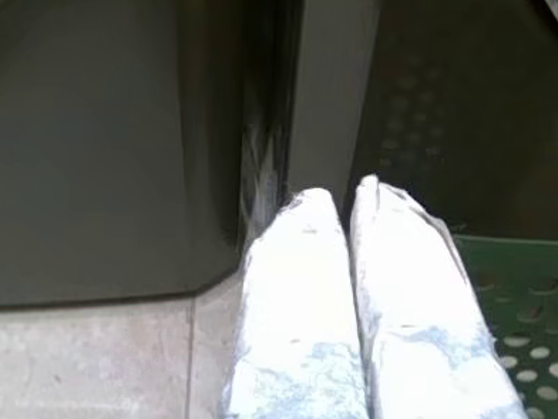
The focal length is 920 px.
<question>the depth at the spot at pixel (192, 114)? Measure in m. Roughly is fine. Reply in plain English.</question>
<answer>Measured from the camera, the spot at pixel (192, 114) is 0.64 m away.</answer>
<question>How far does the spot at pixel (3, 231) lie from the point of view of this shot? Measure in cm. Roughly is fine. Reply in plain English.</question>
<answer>The spot at pixel (3, 231) is at a depth of 73 cm.</answer>
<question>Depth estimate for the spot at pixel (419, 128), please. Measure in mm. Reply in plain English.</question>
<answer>The camera is separated from the spot at pixel (419, 128) by 627 mm.</answer>
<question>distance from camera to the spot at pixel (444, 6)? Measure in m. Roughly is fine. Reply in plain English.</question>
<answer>The estimated depth of the spot at pixel (444, 6) from the camera is 0.54 m.</answer>
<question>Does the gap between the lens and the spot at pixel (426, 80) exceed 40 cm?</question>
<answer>Yes.</answer>
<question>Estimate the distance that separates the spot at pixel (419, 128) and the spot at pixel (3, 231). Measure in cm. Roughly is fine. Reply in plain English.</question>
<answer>The real-world distance between the spot at pixel (419, 128) and the spot at pixel (3, 231) is approximately 34 cm.</answer>
